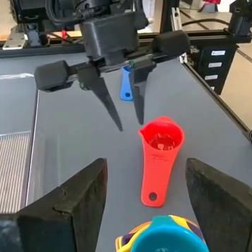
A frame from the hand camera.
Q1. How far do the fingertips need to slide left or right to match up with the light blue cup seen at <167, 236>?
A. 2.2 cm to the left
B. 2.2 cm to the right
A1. B

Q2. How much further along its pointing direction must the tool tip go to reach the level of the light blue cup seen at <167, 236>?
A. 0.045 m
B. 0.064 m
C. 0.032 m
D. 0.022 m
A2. A

